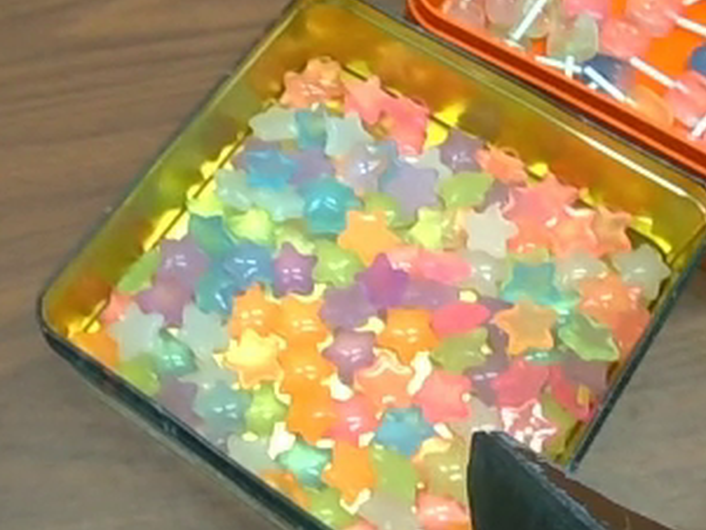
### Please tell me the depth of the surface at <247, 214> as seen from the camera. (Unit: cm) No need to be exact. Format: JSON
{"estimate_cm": 35}

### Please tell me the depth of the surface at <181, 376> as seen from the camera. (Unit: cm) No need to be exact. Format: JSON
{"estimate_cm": 32}

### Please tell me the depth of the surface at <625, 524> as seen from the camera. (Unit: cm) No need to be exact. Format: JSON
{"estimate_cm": 10}

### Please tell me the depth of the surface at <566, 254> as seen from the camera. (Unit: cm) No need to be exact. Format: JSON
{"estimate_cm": 35}

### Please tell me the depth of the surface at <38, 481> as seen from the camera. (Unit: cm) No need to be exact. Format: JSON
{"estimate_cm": 32}

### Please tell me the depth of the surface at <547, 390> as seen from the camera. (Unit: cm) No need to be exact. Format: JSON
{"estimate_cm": 33}

